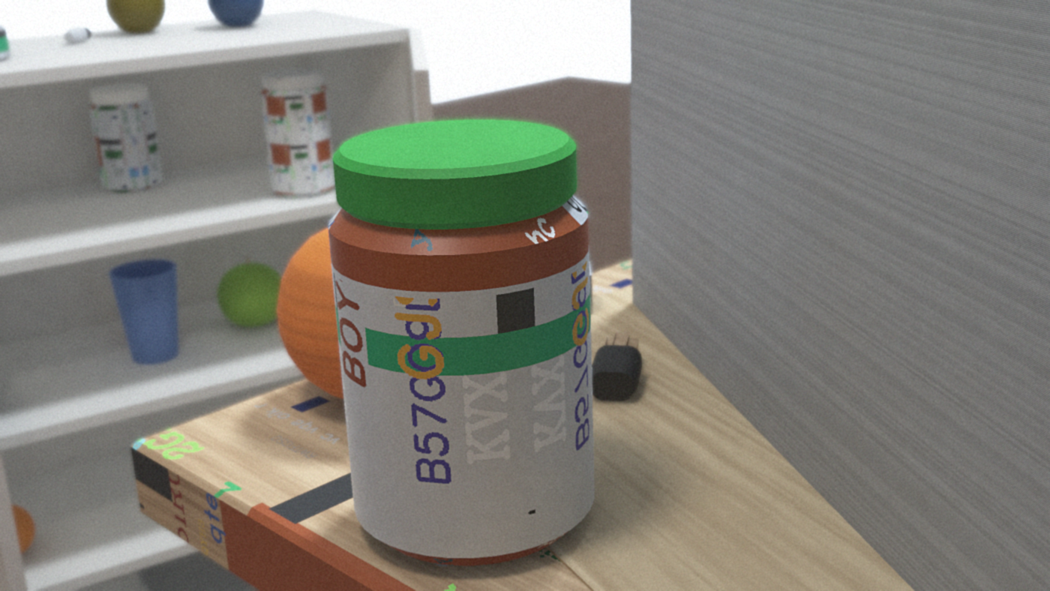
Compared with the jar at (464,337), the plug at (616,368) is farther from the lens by 121 mm.
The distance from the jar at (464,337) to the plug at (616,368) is 130 mm.
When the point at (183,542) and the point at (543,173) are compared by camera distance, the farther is the point at (183,542).
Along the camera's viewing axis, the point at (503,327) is 304 mm out.
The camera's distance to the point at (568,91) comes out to 6162 mm.
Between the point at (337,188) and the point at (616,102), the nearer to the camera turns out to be the point at (337,188).
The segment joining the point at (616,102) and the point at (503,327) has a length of 5636 mm.
